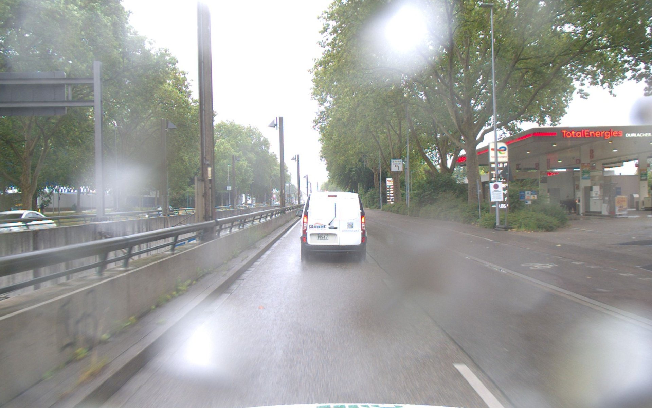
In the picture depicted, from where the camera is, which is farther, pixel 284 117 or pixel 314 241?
pixel 284 117

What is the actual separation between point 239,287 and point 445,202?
100 ft

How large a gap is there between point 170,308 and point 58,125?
4232 centimetres

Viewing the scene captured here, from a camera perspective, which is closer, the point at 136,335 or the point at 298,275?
the point at 136,335

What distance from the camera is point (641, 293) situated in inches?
359

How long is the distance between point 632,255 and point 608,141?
1101 inches

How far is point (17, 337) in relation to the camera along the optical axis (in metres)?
4.00

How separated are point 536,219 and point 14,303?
23.8 meters

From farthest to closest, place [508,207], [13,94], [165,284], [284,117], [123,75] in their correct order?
1. [123,75]
2. [284,117]
3. [508,207]
4. [13,94]
5. [165,284]

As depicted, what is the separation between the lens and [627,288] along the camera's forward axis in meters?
9.77

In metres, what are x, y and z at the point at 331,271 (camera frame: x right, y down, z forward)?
(0.00, 1.57, 12.90)

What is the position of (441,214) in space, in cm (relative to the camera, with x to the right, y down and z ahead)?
(746, 85, 3710)

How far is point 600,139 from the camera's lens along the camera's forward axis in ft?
119

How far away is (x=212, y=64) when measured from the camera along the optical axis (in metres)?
12.0

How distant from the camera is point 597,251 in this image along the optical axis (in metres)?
15.4

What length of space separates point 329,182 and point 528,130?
27.6 m

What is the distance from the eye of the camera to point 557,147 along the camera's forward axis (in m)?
42.2

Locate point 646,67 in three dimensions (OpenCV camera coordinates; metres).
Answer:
(16.32, -6.57, 28.44)

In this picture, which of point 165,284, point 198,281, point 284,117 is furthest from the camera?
point 284,117

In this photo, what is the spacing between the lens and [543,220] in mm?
24527

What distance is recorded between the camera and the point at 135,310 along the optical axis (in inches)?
252

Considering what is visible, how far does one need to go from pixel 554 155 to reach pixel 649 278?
42554 mm

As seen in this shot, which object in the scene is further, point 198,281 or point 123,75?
point 123,75
